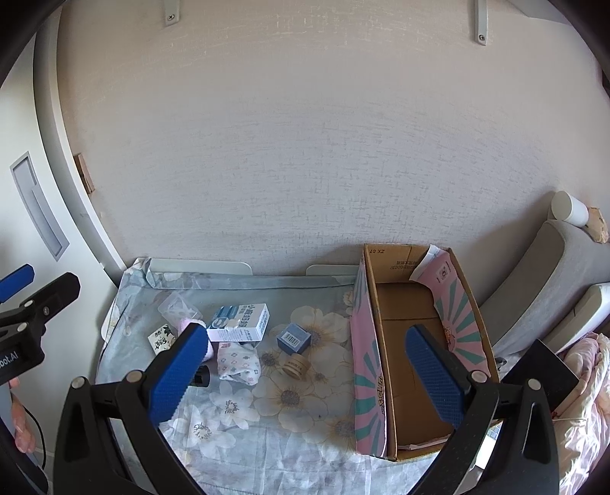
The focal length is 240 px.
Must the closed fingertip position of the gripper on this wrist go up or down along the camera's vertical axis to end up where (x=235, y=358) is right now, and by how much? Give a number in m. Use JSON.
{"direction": "down", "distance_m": 0.108}

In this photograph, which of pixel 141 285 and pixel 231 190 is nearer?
pixel 231 190

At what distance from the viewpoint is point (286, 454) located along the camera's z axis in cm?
22.1

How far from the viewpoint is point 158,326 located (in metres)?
0.353

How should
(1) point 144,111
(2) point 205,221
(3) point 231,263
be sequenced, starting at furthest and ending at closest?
(3) point 231,263, (2) point 205,221, (1) point 144,111

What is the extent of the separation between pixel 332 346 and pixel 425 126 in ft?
1.148

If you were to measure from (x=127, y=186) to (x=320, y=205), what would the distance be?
0.337 meters

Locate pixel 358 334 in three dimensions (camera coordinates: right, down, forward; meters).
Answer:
(0.080, 0.114, 0.327)

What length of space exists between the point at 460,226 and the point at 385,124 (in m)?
0.231

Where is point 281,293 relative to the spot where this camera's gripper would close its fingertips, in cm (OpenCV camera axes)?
(-4.4, 2.9, 29.2)

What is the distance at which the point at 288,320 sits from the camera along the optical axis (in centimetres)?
38.1

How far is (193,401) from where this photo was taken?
262 millimetres

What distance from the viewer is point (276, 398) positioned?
0.282 meters

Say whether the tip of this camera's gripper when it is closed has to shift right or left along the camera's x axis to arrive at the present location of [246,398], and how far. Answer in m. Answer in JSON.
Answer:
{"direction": "left", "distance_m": 0.084}

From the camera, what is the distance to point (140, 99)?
20.7 cm

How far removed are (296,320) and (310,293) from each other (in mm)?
62

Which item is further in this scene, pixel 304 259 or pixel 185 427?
pixel 304 259

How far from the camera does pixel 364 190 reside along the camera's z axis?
316 mm

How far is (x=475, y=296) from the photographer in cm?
47.1

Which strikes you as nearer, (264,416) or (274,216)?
(264,416)

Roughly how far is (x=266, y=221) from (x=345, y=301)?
195 mm

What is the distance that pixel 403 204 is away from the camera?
1.077ft

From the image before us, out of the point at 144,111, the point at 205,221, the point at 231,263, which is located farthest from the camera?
the point at 231,263

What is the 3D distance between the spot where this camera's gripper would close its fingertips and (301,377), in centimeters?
22.5

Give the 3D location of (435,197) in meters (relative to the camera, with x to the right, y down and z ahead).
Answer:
(0.204, -0.096, 0.313)

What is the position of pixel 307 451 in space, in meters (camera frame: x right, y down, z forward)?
(0.004, 0.252, 0.225)

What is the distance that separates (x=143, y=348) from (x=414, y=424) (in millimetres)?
448
